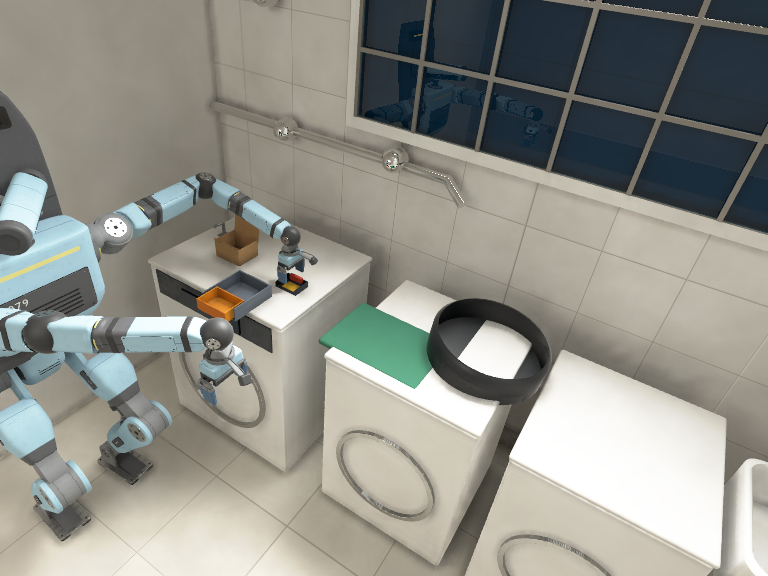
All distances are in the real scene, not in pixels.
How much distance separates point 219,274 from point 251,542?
3.675 feet

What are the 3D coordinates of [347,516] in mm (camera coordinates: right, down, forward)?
(-161, 1008, 2211)

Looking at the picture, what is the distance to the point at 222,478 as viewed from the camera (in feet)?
7.557

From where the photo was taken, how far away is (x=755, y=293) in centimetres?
169.2

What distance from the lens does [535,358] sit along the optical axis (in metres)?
1.912

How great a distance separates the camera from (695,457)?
159.5cm

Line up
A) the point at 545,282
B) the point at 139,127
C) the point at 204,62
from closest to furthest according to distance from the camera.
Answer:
the point at 545,282 < the point at 139,127 < the point at 204,62

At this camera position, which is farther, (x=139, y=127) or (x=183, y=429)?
(x=183, y=429)

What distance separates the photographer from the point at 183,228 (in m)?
2.716

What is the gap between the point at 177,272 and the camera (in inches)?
80.44

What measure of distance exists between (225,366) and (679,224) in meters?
1.507

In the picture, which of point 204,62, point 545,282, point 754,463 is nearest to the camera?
point 754,463

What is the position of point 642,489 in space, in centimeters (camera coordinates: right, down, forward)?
(76.4, 59.6, 148.1)

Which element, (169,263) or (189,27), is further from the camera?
(189,27)

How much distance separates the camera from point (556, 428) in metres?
1.639

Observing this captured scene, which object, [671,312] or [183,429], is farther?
[183,429]

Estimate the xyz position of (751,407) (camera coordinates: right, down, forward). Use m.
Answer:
(1.376, 0.448, 1.876)

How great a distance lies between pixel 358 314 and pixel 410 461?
1.921ft

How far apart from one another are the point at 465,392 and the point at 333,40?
1.519 meters

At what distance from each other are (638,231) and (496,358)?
2.239 ft

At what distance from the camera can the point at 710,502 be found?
1467mm

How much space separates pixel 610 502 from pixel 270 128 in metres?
2.139

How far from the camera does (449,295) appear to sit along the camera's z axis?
7.826 ft
